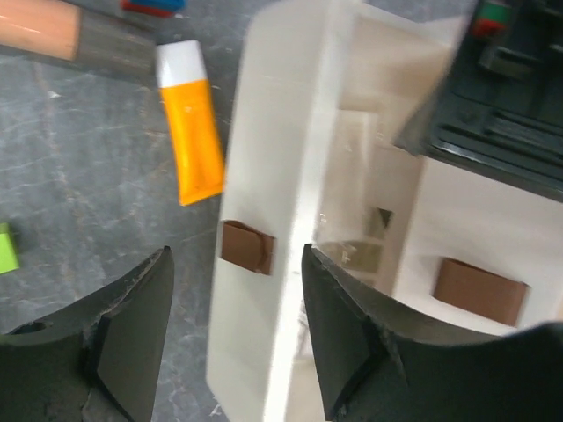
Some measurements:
Question: Is the width of the white cap at 181,70 above 63 mm? Answer in JSON.
Answer: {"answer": false}

